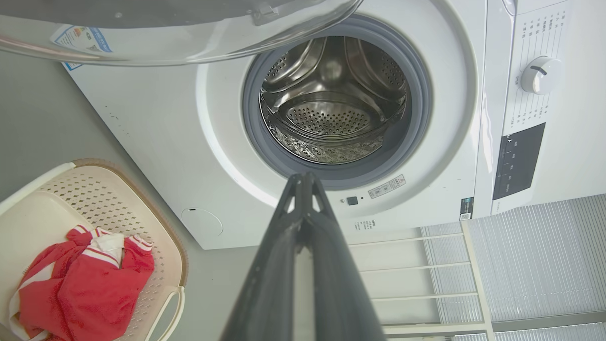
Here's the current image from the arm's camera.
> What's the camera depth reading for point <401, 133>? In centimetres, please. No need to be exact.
I'd estimate 47 centimetres.
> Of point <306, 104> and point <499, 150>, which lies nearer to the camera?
Point <499, 150>, it seems.
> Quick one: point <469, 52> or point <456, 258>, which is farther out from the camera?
I'd go with point <456, 258>.
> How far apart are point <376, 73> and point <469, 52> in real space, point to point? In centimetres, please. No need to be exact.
~39 centimetres
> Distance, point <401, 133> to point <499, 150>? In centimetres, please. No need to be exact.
18 centimetres
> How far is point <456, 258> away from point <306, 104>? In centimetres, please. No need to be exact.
They're about 176 centimetres apart.
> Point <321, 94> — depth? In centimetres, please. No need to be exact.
The camera is 82 centimetres from point <321, 94>.
